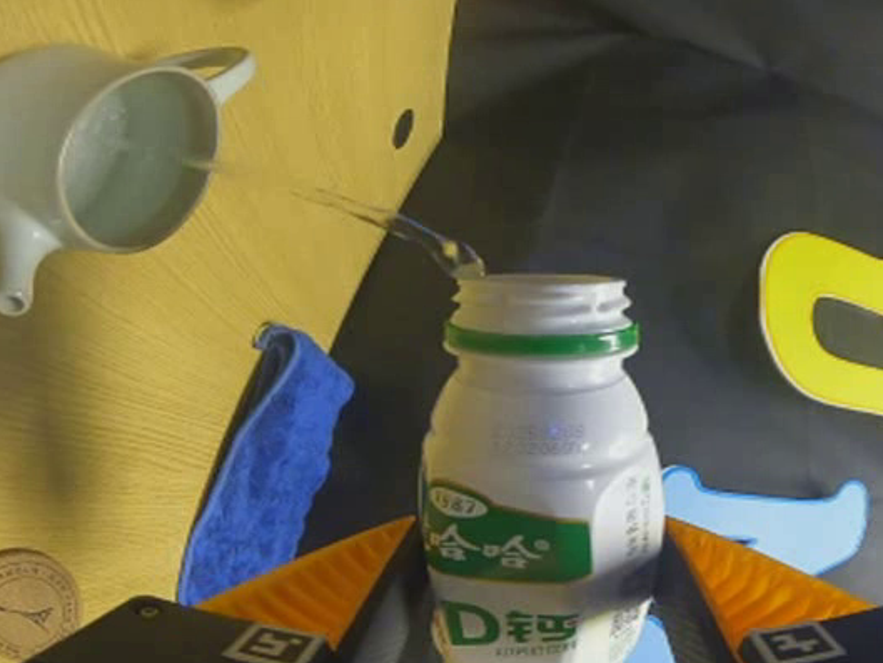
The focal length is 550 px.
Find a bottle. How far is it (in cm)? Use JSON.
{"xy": [539, 473], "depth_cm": 11.0}
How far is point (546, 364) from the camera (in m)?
0.11
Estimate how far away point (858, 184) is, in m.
0.60
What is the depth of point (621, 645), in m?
0.13
